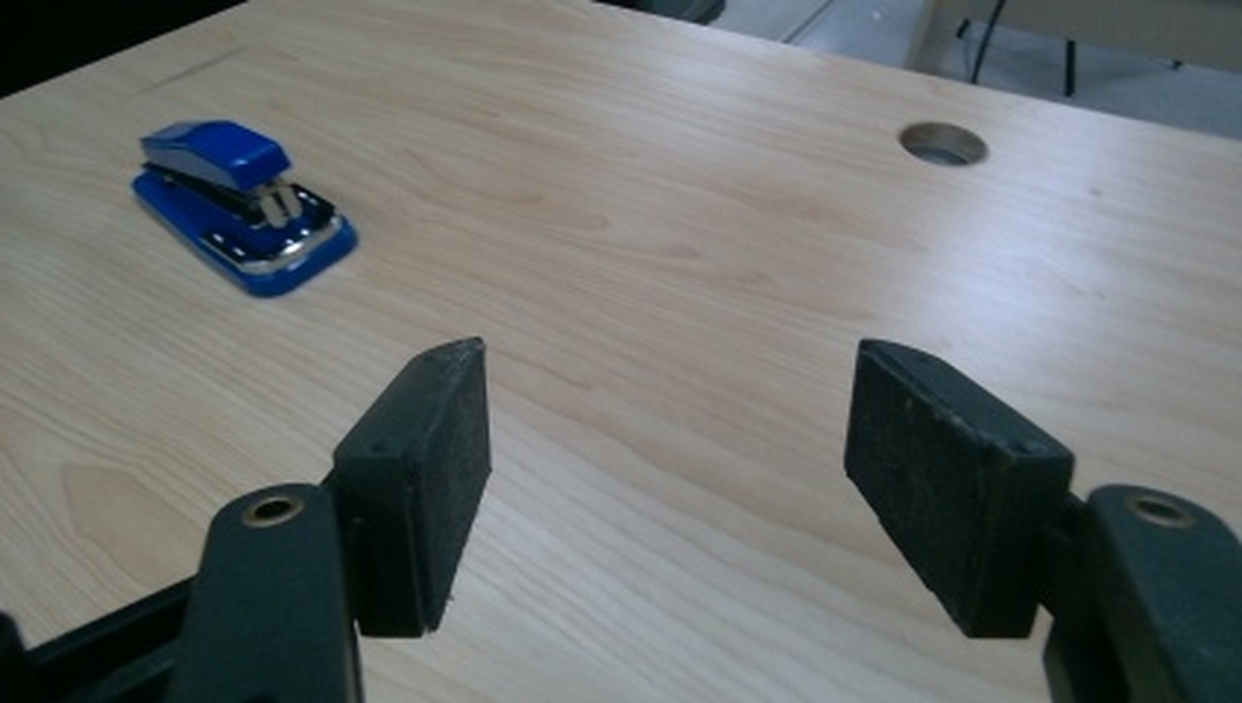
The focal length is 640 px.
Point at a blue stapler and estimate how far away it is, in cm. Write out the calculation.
Pixel: (270, 232)
Edge pixels: (167, 130), (310, 273)
Apparent span = sqrt((310 - 167)^2 + (273 - 130)^2) = 202 px
Actual span: about 9.3 cm
Distance = focal length * actual span / apparent span = 640 * 9.3 / 202 = 29.5 cm
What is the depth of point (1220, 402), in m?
0.244
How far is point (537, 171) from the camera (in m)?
0.358
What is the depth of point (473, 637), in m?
0.192
